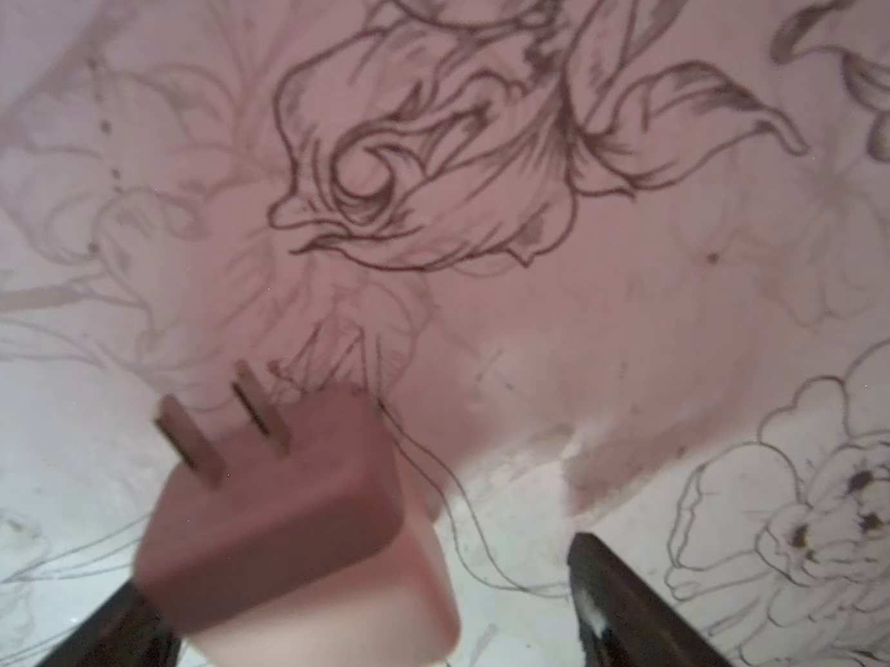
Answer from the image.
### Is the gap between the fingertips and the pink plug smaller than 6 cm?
Yes.

